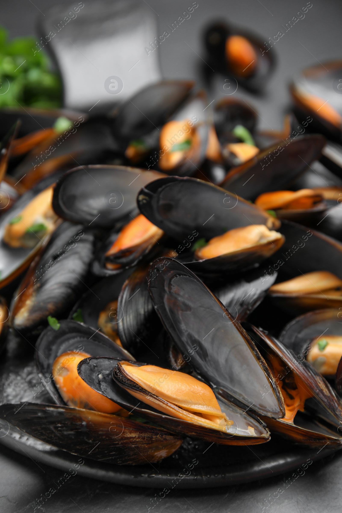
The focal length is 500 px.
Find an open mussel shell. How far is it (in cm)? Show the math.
Location: (185, 428)
Edges: (77, 370), (266, 440)
Span in pixels = √((266 - 77)² + (440 - 370)²) = 202 px
Physical span ≈ 6.2 cm
Depth = focal length · physical span / span in pixels = 500 · 6.2 / 202 = 15.3 cm
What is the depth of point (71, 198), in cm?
20.5
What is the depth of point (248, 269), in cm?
19.3
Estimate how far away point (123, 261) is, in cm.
19.5
